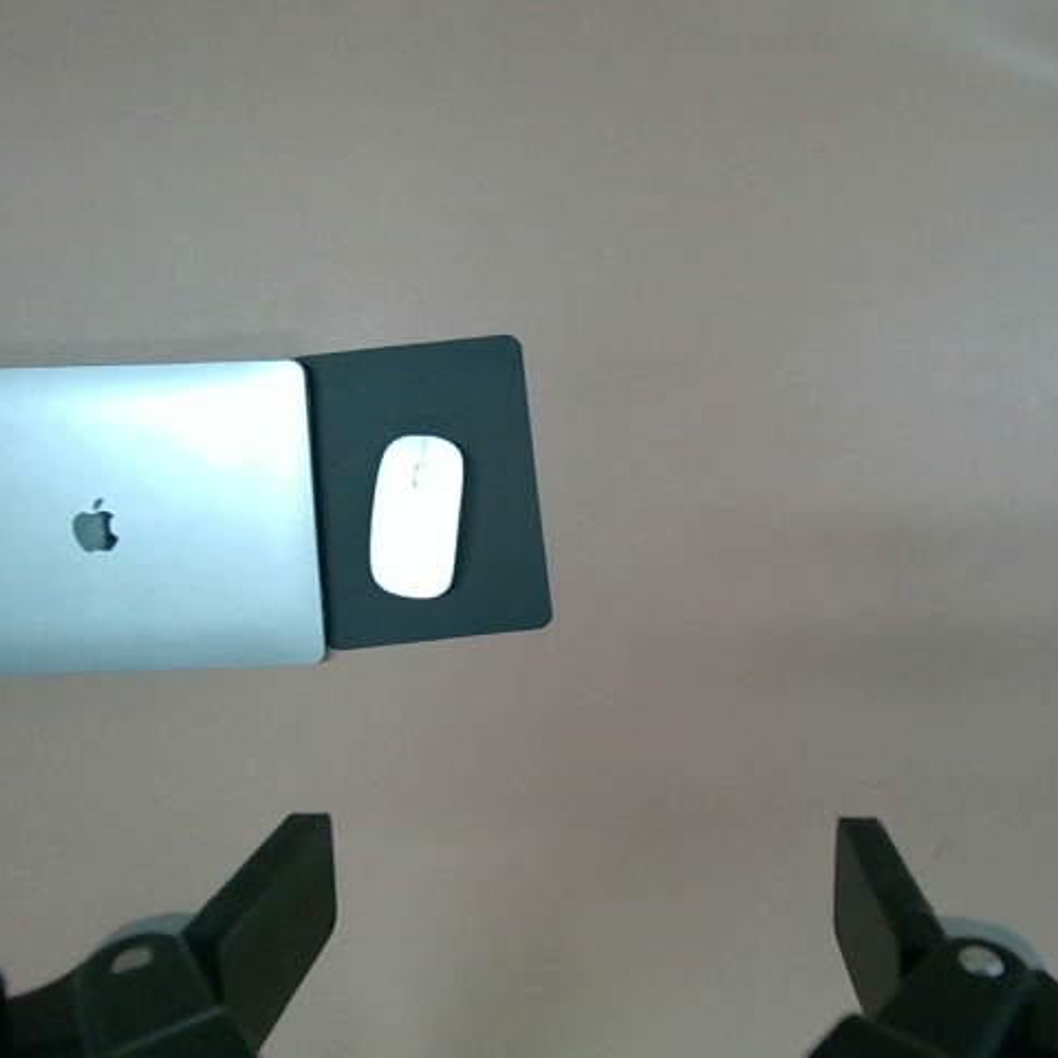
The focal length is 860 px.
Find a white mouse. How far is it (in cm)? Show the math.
Location: (422, 468)
Edges: (408, 595), (424, 435)
Size in pixels = sqrt((424 - 408)^2 + (595 - 435)^2) = 161 px
Real size: about 11.2 cm
Depth = focal length * real size / size in pixels = 860 * 11.2 / 161 = 59.8 cm
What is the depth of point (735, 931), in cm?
65.1
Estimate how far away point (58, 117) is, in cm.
56.7
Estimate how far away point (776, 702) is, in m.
0.63
